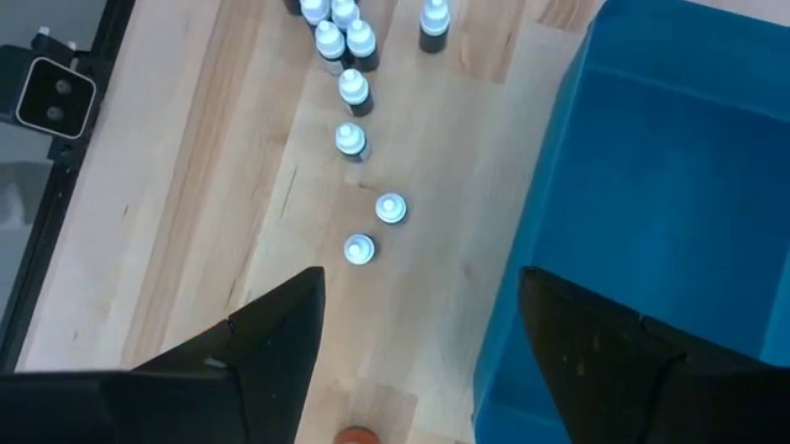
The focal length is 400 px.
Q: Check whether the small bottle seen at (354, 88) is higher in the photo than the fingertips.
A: yes
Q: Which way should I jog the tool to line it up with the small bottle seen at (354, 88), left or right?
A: left
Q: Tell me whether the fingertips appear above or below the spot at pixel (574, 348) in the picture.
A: above
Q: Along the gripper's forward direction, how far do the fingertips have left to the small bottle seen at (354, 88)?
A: 6.1 in
